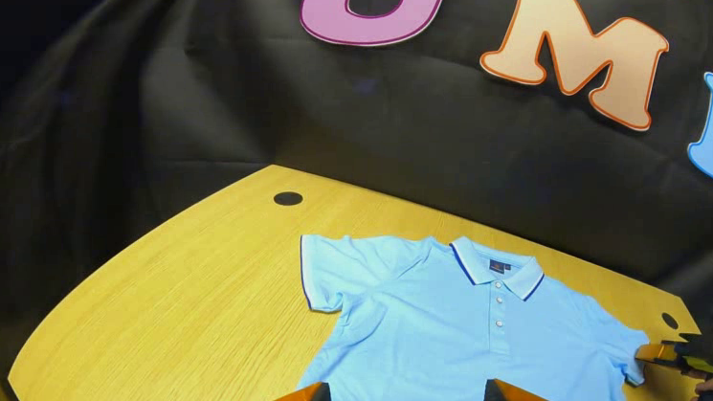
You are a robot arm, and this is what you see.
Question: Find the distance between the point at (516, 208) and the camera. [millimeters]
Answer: 537 millimeters

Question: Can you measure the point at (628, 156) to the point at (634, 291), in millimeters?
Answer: 331 millimeters

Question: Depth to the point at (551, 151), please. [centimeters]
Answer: 46.5 centimeters

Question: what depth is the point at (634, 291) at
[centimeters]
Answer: 42.2 centimeters

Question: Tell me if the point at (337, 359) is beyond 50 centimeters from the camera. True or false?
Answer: false

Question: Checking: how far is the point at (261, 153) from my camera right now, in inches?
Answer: 26.9 inches

